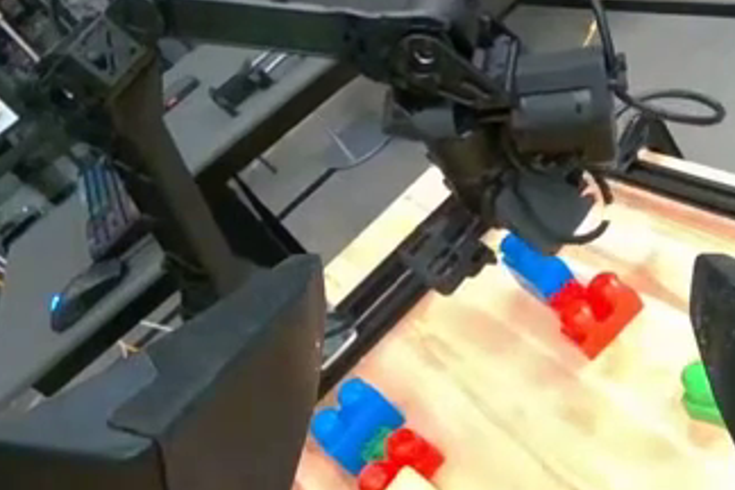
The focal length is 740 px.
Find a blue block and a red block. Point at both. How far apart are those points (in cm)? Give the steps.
Blue block: at (345, 425), depth ≈ 61.0 cm
Red block: at (597, 307), depth ≈ 58.5 cm
Difference in the image plane ≈ 22.9 cm
Depth difference = 61.0 − 58.5 = 2.5 cm
Total distance = √(difference in the image plane² + depth difference²) = √(22.9² + 2.5²) = 23.0 cm
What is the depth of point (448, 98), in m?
0.47
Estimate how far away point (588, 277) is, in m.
0.66
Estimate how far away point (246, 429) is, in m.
0.08
